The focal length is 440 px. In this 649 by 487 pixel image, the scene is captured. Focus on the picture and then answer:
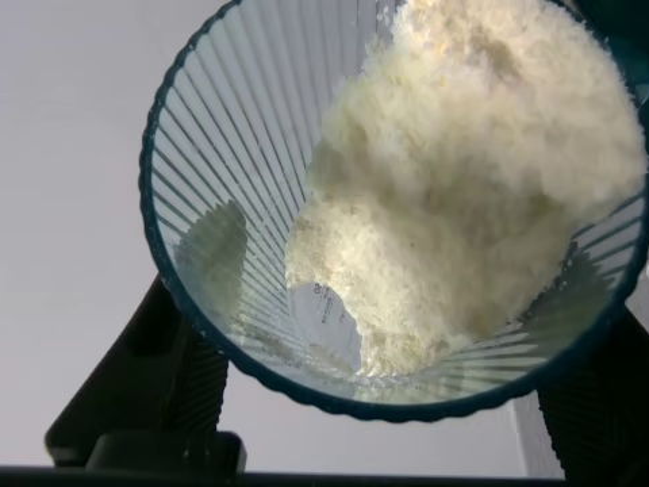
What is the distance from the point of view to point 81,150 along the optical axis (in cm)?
40.7

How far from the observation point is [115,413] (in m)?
0.073

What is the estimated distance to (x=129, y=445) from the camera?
0.065 meters

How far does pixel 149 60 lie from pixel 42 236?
19.7cm

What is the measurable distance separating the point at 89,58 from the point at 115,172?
0.101 m

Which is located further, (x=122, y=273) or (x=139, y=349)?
(x=122, y=273)

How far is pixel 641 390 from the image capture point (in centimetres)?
7.6

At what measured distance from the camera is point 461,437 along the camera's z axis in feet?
2.280

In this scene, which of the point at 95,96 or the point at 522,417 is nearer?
the point at 95,96

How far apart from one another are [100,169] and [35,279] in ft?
0.429

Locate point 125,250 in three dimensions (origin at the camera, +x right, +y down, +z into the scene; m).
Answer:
(-0.202, 0.007, 0.446)

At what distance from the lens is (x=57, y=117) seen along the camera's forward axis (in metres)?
0.394

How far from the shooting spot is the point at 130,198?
1.409 feet

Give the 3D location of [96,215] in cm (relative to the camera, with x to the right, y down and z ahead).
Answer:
(-22.1, -2.7, 42.9)

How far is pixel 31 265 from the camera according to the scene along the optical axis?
1.417ft

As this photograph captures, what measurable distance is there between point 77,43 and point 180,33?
0.088m
